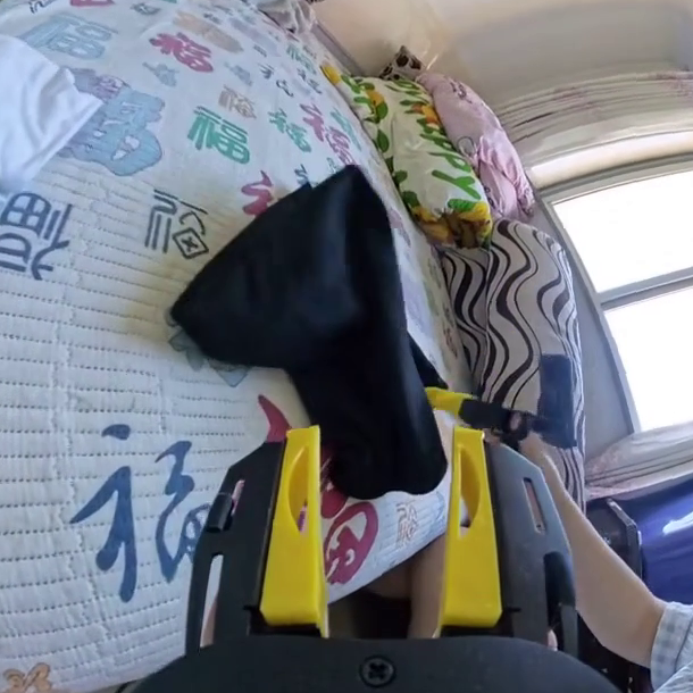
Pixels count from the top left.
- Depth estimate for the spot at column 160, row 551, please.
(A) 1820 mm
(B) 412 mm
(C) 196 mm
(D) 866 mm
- C
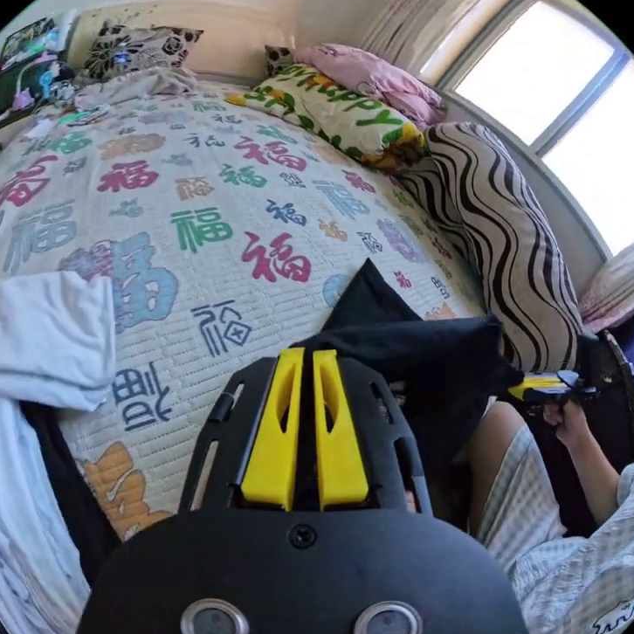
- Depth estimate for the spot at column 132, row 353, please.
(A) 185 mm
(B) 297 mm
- B
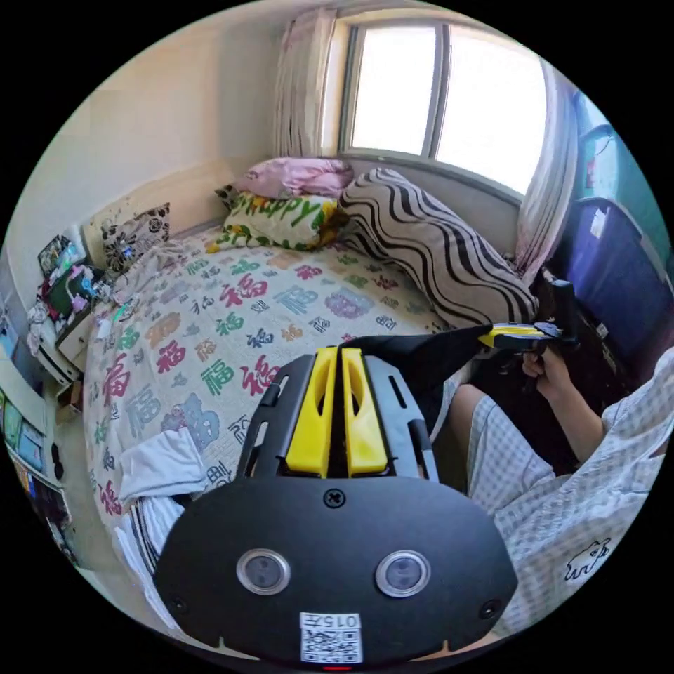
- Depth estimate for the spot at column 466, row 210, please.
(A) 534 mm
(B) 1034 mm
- B
